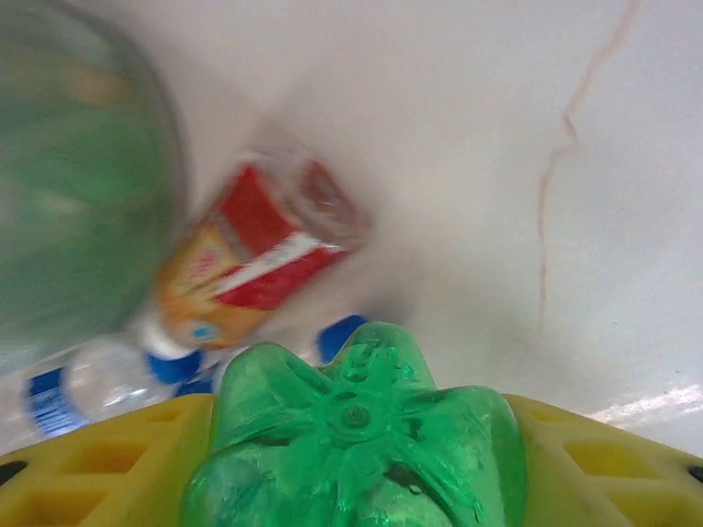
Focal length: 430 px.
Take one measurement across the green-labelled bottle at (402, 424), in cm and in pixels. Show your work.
True size ≈ 5.6 cm
Edge pixels: (212, 424), (516, 424)
Size in the image = 516 − 212 = 304 px
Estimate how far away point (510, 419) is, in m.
0.079
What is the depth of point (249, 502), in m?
0.064
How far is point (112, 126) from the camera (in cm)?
21.4
